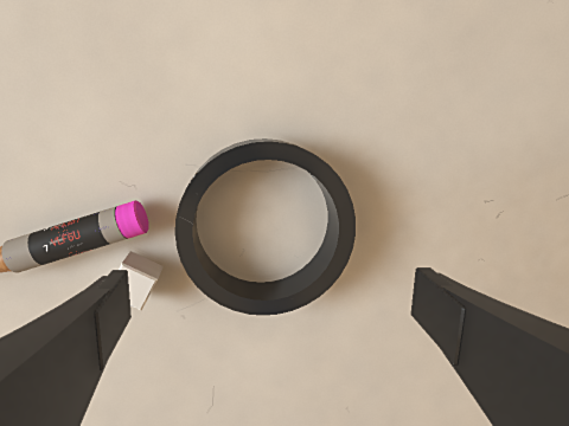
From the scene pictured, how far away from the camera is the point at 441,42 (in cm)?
21.6

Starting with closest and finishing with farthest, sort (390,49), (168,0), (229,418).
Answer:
(168,0), (390,49), (229,418)

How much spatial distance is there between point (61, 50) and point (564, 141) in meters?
0.279

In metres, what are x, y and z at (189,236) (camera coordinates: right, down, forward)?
(-0.049, 0.012, 0.198)

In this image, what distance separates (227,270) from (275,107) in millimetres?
98

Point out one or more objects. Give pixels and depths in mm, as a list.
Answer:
- cube (140, 277): 203 mm
- marker (59, 241): 195 mm

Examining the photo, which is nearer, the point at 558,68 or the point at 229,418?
the point at 558,68

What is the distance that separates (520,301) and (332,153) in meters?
0.155

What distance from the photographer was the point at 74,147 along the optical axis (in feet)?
0.663

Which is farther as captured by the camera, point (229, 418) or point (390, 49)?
point (229, 418)

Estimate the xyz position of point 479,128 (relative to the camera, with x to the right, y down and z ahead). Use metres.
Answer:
(0.108, -0.047, 0.231)

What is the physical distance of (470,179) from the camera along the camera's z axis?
237 mm

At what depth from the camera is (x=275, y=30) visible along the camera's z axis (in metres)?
0.203

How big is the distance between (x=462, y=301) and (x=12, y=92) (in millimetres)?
222

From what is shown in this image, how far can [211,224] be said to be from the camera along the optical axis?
22.3 centimetres

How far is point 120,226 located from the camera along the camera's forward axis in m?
0.197

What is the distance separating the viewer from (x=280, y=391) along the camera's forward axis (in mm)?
256

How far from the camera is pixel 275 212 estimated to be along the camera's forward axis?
8.91 inches
